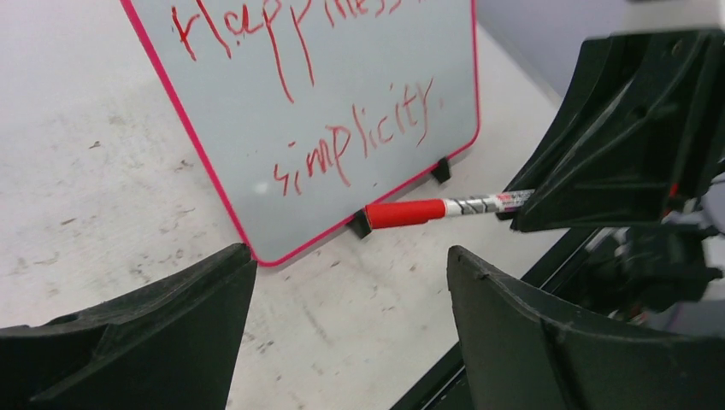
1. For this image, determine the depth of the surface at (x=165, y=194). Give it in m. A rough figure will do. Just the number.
0.41
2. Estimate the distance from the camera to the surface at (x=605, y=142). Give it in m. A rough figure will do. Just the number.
0.19
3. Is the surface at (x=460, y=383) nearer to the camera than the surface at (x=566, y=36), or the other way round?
surface at (x=460, y=383)
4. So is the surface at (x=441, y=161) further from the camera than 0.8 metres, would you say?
no
